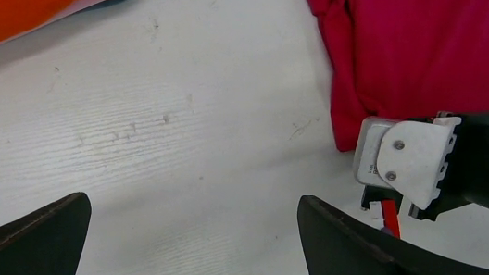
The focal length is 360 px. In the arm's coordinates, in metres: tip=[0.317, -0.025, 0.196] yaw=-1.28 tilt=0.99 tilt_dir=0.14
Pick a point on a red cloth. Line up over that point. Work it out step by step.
Red cloth: pixel (402, 20)
Spot straight below the gripper: (155, 197)
Error right in the picture ~ 0.236 m
Error up in the picture ~ 0.176 m
Picture right, in the arm's axes = (cos(yaw), sin(yaw)) = (cos(-1.28), sin(-1.28)) = (0.287, -0.958)
Picture up, in the arm's axes = (-sin(yaw), cos(yaw)) = (0.958, 0.287)
Move = error right * picture right + error up * picture up = 0.236 * (0.287, -0.958) + 0.176 * (0.958, 0.287) = (0.236, -0.176) m
Target = tip + move = (0.317, -0.025) + (0.236, -0.176) = (0.553, -0.201) m
Length of the move = sqrt(0.236**2 + (-0.176)**2) = 0.294 m
Lined up to begin with (within 0.02 m)? 0.294 >= 0.02, so no
